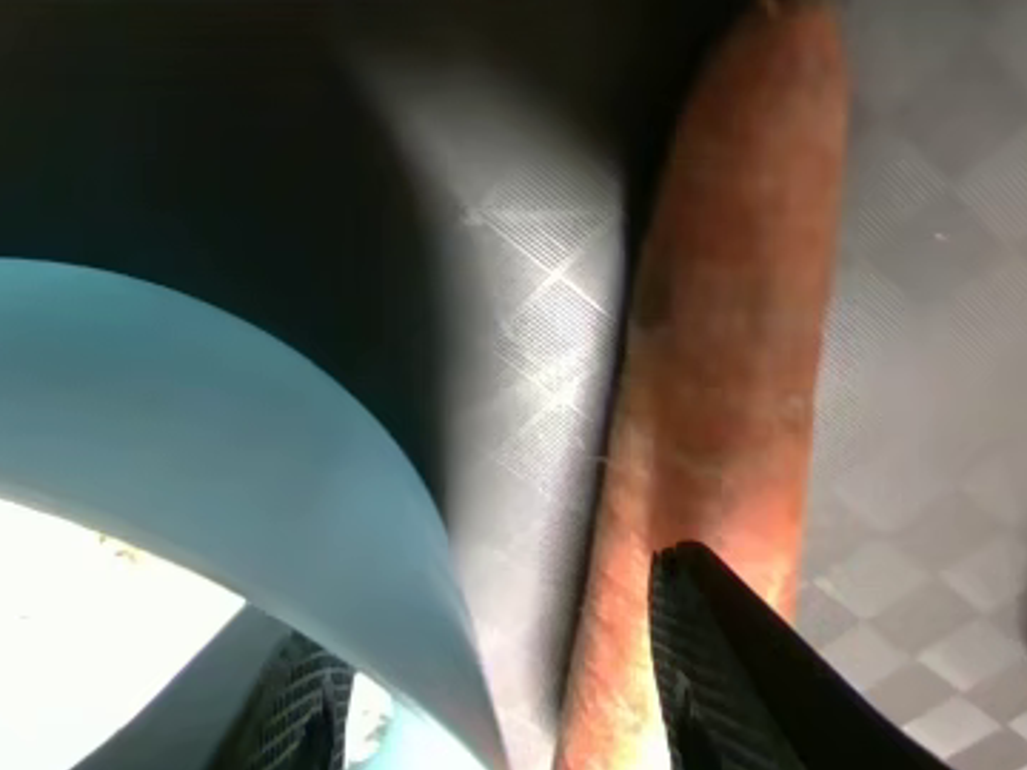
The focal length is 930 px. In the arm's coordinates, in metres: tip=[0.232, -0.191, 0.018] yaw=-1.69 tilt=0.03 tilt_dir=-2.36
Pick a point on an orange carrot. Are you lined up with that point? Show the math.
Orange carrot: at (706, 477)
Where the gripper would land: (488, 432)
Error right in the image ≈ 0.023 m
Error up in the image ≈ 0.007 m, ignoring height (the point only appears below the landing spot because of the viewpoint)
Image right, in the arm's axes = (cos(yaw), sin(yaw)) = (cos(-1.69), sin(-1.69)) = (-0.119, -0.993)
Image up, in the arm's axes = (-sin(yaw), cos(yaw)) = (0.993, -0.119)
Move = error right × image right + error up × image up = 0.023 × (-0.119, -0.993) + 0.007 × (0.993, -0.119) = (0.004, -0.024) m
New position = tip + move = (0.232, -0.191) + (0.004, -0.024) = (0.236, -0.215) m
Length of the move = √(0.004² + (-0.024)²) = 0.024 m
Lined up (within 0.02 m)? 0.024 ≥ 0.02, so no
